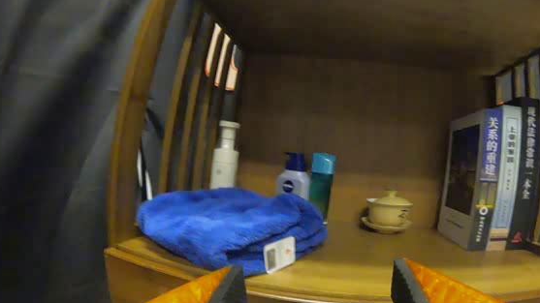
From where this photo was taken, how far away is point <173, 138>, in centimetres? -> Approx. 41.9 centimetres
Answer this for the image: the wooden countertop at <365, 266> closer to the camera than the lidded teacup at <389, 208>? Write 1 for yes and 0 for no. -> 1
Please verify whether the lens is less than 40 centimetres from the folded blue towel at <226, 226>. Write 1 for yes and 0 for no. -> 1
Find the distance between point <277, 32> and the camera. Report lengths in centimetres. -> Approx. 55.0 centimetres
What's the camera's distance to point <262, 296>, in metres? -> Approx. 0.263 metres
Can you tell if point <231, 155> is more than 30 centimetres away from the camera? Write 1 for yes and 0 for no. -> 1
